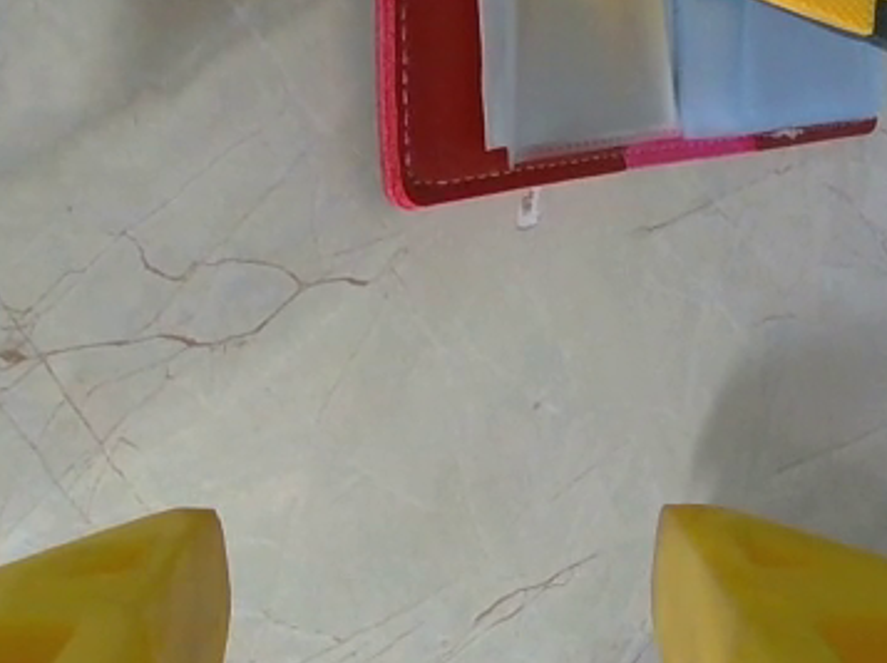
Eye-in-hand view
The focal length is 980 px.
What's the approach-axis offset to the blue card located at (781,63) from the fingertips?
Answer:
About 4.9 in.
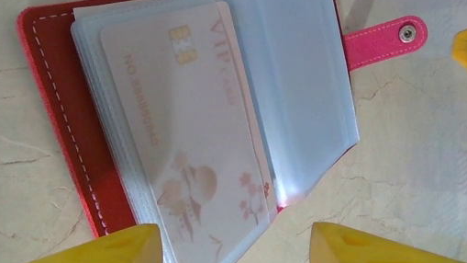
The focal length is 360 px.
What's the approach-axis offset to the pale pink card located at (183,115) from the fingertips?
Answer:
About 1.3 in.
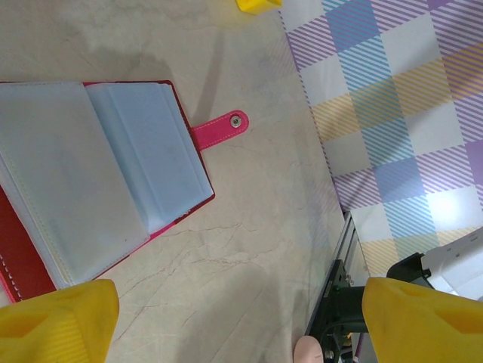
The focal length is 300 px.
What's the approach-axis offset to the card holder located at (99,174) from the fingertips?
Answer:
About 3.1 in.
